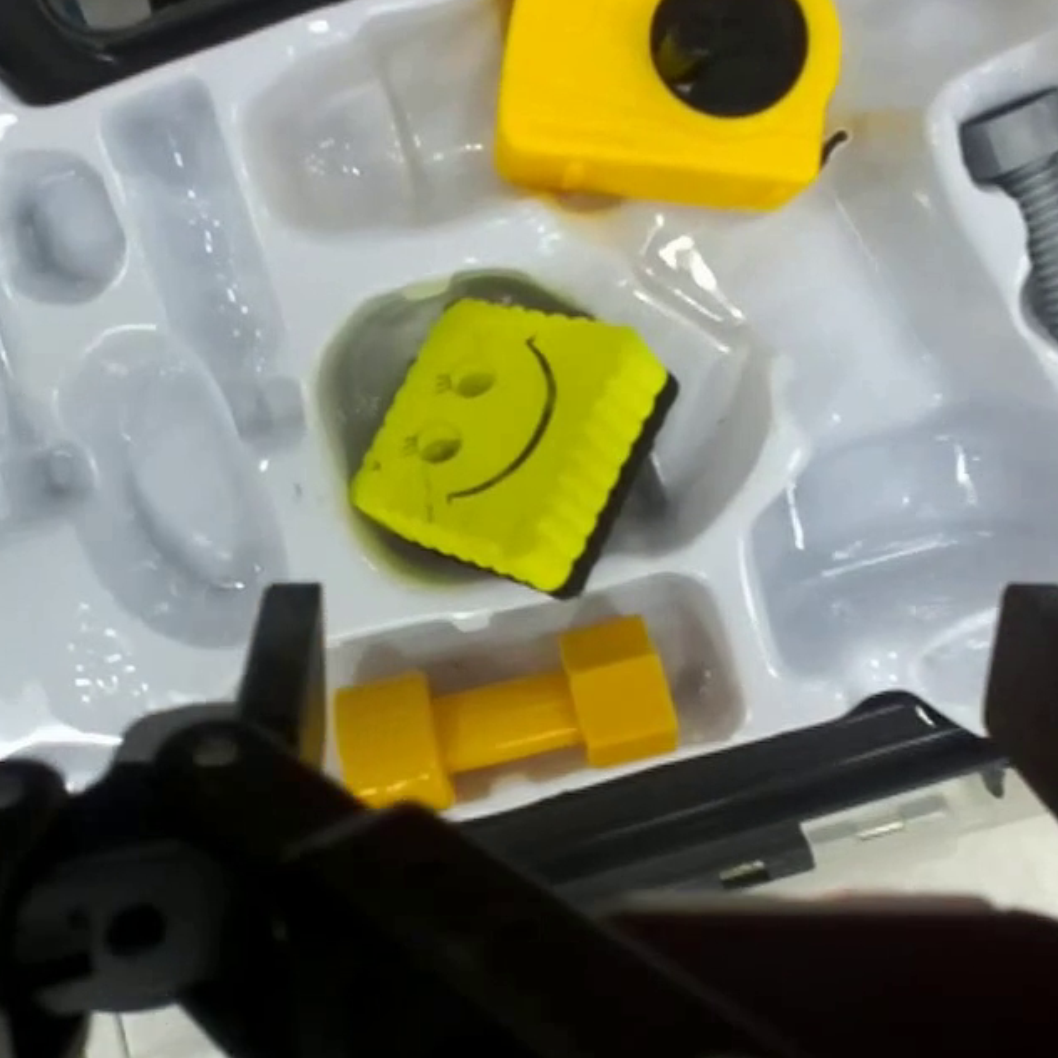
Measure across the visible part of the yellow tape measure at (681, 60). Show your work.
Physical size ~ 6.3 cm
Endpoints: (508, 43), (839, 77)
Size in the image = sqrt((839 - 508)**2 + (77 - 43)**2) = 333 px
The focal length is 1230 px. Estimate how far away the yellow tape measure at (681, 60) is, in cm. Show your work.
Distance = focal length * physical size / size in the image = 1230 * 6.3 / 333 = 23.3 cm
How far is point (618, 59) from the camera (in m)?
0.23
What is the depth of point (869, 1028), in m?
0.08
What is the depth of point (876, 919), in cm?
9.6
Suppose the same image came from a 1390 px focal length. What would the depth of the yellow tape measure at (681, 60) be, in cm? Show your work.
Distance = focal length * physical size / size in the image = 1390 * 6.3 / 333 = 26.3 cm
